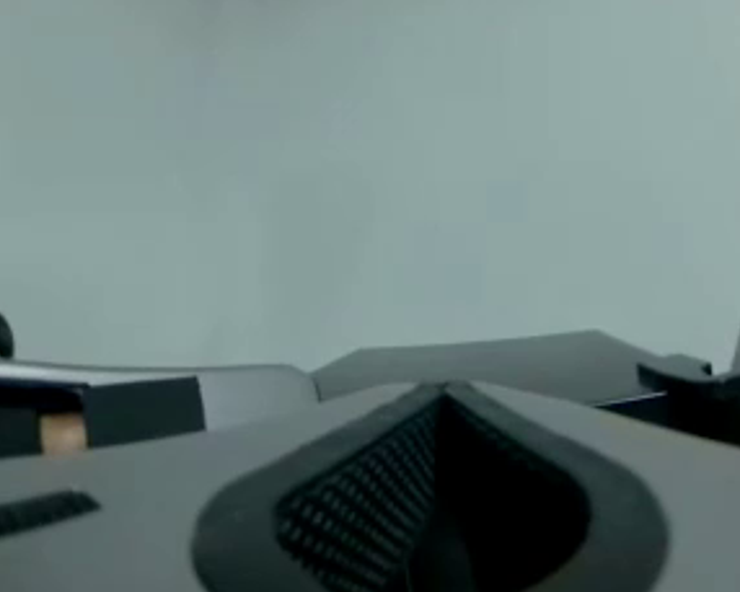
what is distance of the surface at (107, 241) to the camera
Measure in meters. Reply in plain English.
Along the camera's viewing axis, the surface at (107, 241) is 0.848 m out.
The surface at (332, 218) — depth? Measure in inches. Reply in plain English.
Relative to the camera, the surface at (332, 218) sits at a depth of 37.7 in.
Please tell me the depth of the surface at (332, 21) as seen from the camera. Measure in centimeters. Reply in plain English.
The camera sees the surface at (332, 21) at a depth of 91.7 cm.
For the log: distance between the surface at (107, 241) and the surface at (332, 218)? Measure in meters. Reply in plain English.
The surface at (332, 218) lies at a distance from the surface at (107, 241) of about 0.530 m.
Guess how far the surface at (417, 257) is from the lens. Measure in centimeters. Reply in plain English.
Along the camera's viewing axis, the surface at (417, 257) is 88.5 cm out.
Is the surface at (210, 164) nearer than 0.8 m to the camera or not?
No.
